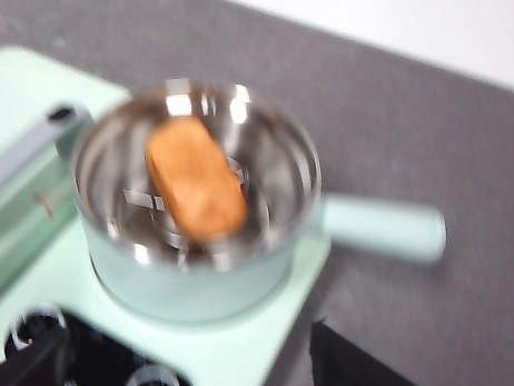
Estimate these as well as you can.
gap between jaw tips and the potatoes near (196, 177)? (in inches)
8.1in
